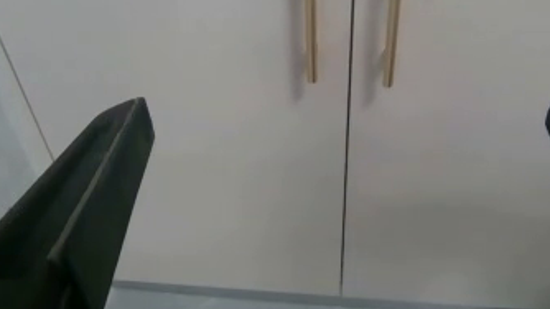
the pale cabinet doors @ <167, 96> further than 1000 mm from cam No.
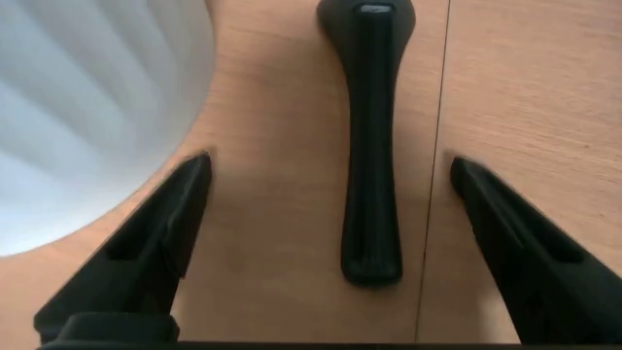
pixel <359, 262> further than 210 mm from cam No.
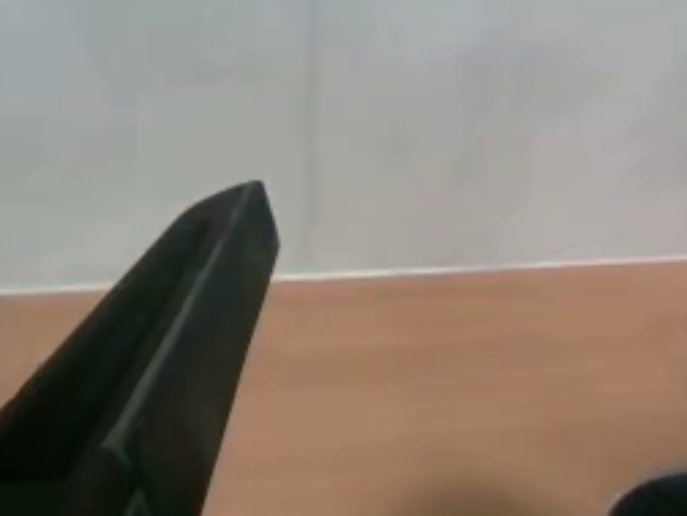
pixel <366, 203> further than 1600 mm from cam No.
